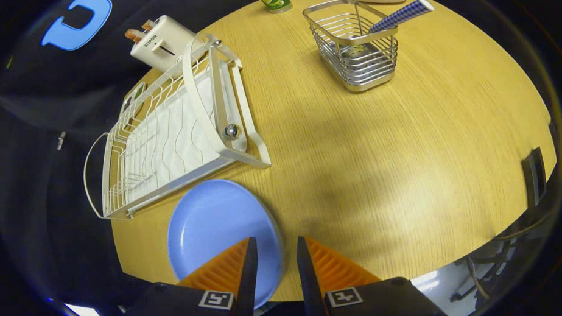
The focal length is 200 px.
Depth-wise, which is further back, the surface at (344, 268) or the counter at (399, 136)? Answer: the counter at (399, 136)
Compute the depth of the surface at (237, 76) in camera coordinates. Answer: 0.307 meters
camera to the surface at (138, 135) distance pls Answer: 0.428 meters
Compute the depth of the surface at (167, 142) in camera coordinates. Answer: 0.348 meters
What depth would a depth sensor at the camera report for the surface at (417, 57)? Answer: 0.198 meters
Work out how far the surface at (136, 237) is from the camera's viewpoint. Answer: 0.356 meters
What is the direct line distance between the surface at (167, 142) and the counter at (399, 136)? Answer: 0.386 meters
